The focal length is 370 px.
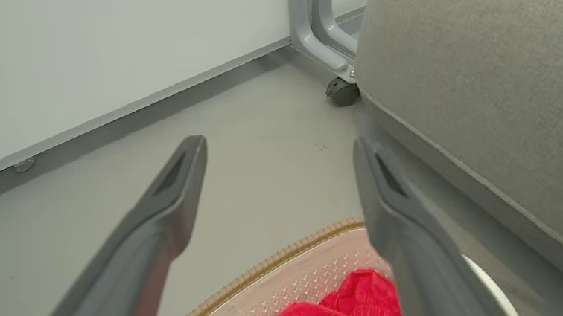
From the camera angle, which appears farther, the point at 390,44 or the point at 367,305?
the point at 390,44

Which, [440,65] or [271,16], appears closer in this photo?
[440,65]

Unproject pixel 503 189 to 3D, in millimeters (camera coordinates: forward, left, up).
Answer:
(423, -253, -35)

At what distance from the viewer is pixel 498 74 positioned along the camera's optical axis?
1.203 ft

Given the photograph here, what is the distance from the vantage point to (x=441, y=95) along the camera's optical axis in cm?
43.6

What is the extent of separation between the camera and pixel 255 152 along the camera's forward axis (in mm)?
647

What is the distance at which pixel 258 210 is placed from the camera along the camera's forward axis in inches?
22.38

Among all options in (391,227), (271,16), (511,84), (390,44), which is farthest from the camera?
(271,16)

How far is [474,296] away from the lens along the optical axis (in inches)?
2.56

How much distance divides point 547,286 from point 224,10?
0.64m

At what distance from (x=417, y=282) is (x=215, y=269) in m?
0.47

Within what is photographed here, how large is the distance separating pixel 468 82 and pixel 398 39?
108mm

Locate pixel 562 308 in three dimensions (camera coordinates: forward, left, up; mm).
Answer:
(454, -342, -183)

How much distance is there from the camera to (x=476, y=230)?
1.736 feet

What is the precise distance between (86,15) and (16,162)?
27.2 cm

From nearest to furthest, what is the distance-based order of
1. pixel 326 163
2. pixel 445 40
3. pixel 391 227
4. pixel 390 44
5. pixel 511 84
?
pixel 391 227 → pixel 511 84 → pixel 445 40 → pixel 390 44 → pixel 326 163

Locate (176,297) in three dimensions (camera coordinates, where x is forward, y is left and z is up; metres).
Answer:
(0.484, 0.136, -0.182)

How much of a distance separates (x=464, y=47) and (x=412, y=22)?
0.07 meters

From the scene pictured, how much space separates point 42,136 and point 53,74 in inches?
4.40

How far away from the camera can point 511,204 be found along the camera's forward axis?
1.387 ft

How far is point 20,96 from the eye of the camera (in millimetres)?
518

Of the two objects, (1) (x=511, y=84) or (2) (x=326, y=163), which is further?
(2) (x=326, y=163)

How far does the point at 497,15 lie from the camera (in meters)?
0.35
